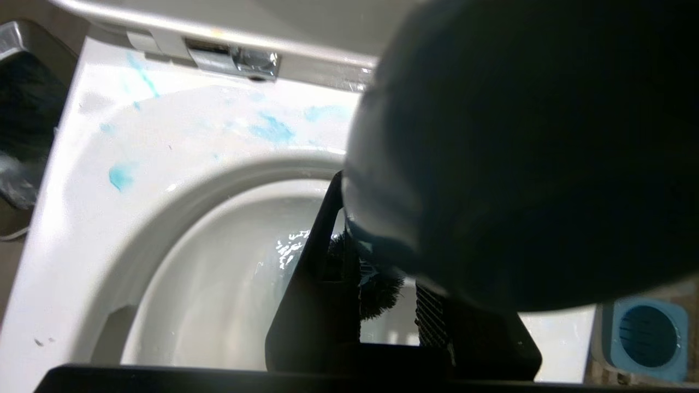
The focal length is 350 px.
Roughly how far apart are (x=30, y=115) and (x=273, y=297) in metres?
0.435

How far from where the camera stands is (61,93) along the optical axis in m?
0.496

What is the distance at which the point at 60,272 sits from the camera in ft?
0.770

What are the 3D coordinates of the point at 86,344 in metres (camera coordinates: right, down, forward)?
(-0.181, 0.104, 0.236)

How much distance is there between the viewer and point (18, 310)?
0.228 m

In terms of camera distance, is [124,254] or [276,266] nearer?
[124,254]

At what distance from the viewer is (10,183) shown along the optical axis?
0.393 m

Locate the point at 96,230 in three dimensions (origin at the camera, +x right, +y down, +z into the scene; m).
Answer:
(-0.176, 0.026, 0.241)

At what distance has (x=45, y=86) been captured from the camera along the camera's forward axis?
47.3 centimetres

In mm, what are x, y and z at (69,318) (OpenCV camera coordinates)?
(-187, 84, 229)

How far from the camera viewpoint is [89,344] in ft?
0.785

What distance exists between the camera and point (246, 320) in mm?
382

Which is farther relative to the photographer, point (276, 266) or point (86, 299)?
point (276, 266)

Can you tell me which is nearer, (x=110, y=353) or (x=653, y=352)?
(x=110, y=353)

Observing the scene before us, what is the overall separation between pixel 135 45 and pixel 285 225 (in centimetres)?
20.7

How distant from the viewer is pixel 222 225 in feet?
1.045

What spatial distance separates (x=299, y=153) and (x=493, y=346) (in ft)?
0.671

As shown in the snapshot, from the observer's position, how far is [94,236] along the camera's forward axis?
240 millimetres

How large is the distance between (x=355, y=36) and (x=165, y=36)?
0.128m

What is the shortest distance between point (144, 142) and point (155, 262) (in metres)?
0.097

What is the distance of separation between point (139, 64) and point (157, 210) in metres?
0.108
